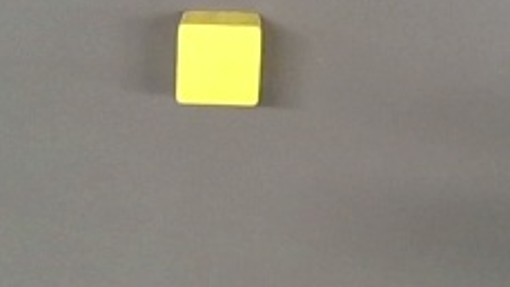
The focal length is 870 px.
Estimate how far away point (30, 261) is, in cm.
59.1
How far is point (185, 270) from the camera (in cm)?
59.3
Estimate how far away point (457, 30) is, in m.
0.563
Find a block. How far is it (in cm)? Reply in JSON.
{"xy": [219, 61], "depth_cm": 51.7}
